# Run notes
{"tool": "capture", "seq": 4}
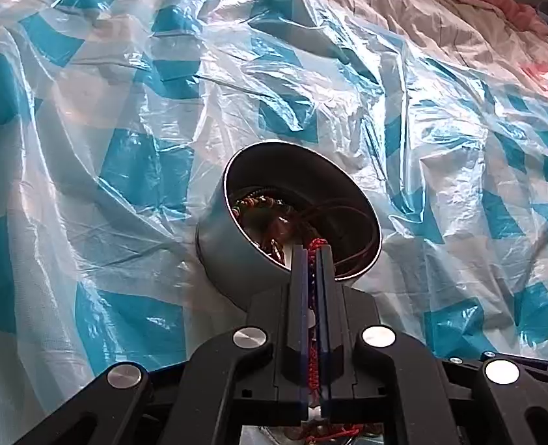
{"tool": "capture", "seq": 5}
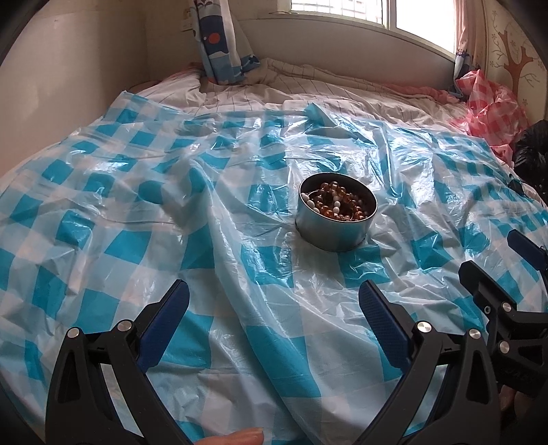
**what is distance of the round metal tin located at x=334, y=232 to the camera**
0.220 m

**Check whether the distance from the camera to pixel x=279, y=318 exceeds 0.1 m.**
yes

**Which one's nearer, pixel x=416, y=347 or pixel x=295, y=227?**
pixel x=416, y=347

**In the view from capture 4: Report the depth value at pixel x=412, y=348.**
0.078 m

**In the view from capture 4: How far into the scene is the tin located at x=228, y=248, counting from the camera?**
0.200 m

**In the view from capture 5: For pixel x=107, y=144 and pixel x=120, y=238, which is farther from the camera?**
pixel x=107, y=144

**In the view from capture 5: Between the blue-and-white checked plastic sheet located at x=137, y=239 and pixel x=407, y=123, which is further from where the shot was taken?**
pixel x=407, y=123

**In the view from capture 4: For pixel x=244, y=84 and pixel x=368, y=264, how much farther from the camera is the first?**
0.123 m

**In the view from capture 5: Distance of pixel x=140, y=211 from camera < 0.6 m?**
yes

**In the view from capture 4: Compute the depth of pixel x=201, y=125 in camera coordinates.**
0.276 m

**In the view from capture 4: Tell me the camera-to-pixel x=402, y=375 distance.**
0.070 m

